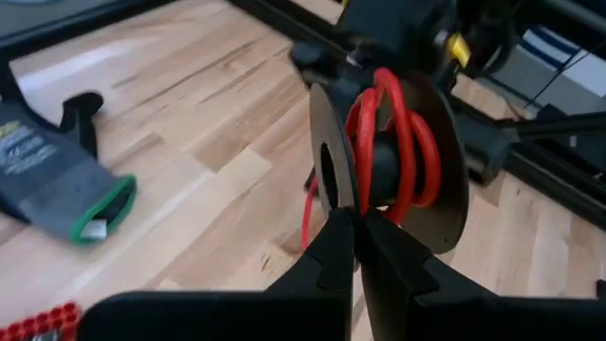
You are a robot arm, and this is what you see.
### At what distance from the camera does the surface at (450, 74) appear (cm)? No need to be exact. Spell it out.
twenty-four centimetres

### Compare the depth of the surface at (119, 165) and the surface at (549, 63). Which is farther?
the surface at (549, 63)

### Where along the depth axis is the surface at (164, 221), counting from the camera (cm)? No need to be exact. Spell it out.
thirty-three centimetres

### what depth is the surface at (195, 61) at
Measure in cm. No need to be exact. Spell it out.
forty-seven centimetres

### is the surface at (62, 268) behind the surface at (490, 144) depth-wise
yep

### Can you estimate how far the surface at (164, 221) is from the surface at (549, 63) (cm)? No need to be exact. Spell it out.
three hundred twelve centimetres

